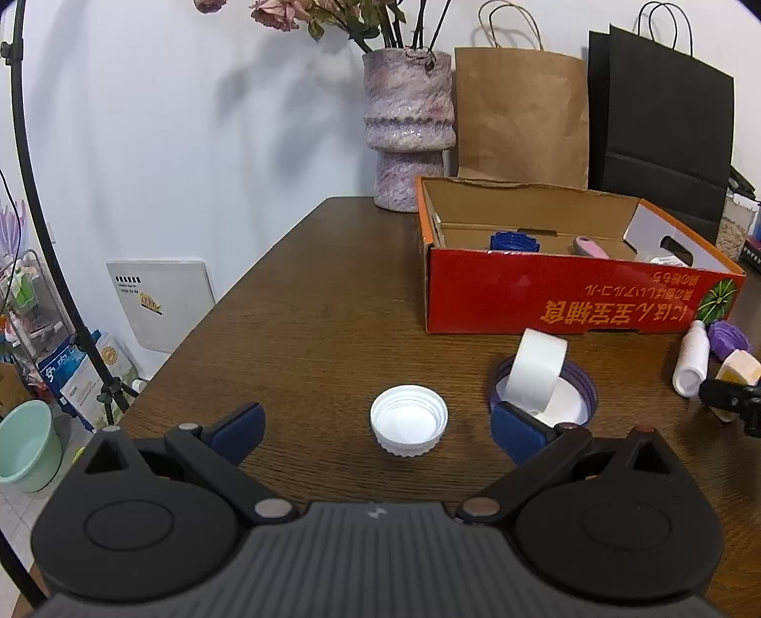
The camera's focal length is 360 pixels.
the white cap @ [408, 415] width (real) (millimeters): 40
3D dist the red cardboard box @ [476, 288] to the white tape roll @ [540, 357] (millimeters): 78
the red cardboard box @ [476, 288] z-depth (millimeters): 238
